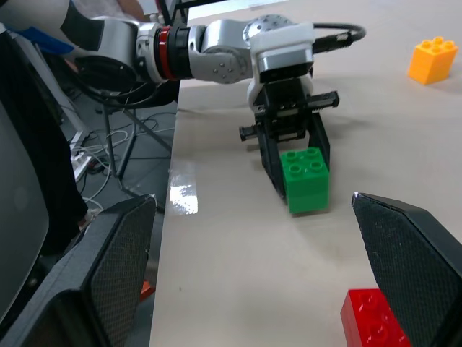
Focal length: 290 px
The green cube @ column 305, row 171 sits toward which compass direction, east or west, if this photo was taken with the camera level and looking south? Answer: west
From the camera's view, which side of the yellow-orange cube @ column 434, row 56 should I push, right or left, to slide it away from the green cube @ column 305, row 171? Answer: left
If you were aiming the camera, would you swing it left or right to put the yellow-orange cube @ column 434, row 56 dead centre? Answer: right
